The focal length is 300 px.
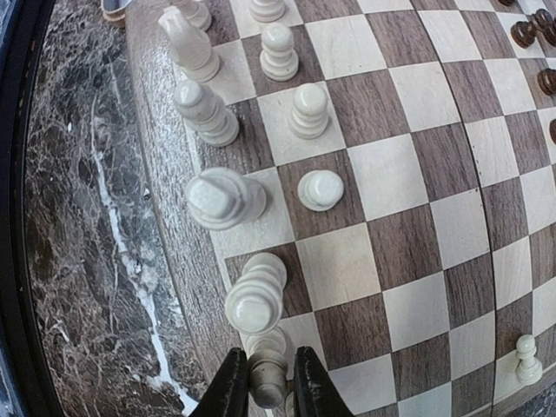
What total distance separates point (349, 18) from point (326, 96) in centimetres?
6.0

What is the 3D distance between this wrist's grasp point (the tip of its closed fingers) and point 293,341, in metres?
0.03

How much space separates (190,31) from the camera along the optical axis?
0.09m

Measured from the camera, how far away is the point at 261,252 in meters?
0.12

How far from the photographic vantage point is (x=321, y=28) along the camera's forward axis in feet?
0.38

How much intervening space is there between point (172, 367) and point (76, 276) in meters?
0.08

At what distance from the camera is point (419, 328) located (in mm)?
114

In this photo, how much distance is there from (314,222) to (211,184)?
6.2cm

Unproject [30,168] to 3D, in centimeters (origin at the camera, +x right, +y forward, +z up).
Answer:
(-15.7, 15.1, 2.7)

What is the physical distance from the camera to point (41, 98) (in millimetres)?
151

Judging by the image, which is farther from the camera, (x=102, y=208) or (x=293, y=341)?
(x=102, y=208)

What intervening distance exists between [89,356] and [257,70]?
0.625 ft

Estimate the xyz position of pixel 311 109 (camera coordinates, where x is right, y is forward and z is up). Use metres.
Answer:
(0.013, 0.091, 0.032)

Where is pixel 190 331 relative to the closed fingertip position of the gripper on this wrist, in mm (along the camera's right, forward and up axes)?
(-35, 28, -2)

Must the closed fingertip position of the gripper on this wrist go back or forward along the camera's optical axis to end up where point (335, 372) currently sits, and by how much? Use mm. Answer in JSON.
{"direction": "forward", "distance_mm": 23}

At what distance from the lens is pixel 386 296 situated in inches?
4.54

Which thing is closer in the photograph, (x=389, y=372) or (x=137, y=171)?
(x=389, y=372)

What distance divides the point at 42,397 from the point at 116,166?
195 mm

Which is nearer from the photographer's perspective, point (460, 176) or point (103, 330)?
point (460, 176)

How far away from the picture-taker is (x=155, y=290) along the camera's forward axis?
146 mm

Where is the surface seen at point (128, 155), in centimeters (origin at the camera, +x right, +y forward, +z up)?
(-7.6, 14.7, 2.9)

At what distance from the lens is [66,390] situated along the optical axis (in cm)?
15.1

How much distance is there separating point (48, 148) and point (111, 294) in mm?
101

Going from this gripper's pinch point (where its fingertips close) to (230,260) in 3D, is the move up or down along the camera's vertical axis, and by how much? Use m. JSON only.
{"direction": "up", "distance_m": 0.031}

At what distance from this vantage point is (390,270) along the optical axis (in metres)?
0.12
